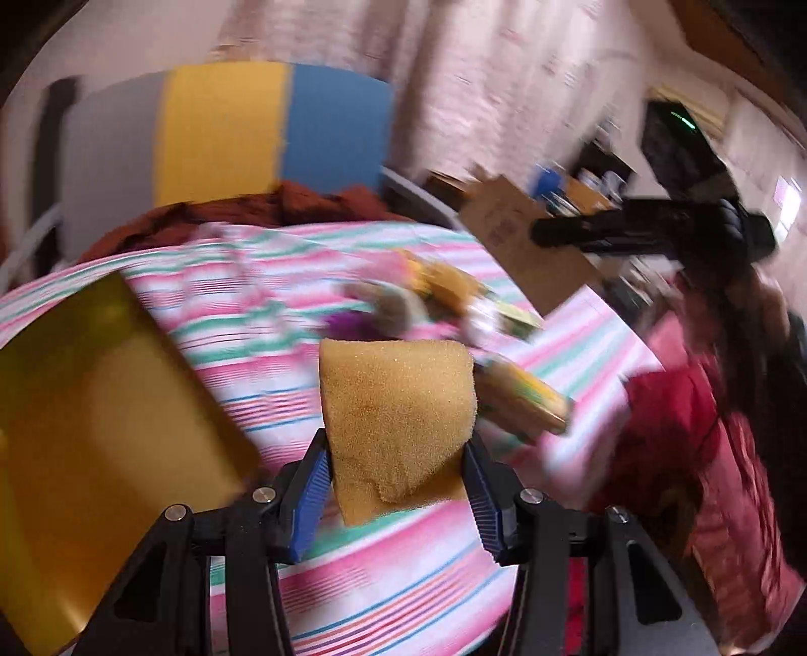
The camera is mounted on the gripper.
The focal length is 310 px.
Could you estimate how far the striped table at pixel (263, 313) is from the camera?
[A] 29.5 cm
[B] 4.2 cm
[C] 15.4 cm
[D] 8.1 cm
A
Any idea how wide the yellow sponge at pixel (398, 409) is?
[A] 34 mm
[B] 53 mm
B
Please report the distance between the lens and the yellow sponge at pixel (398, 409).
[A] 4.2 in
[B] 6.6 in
A
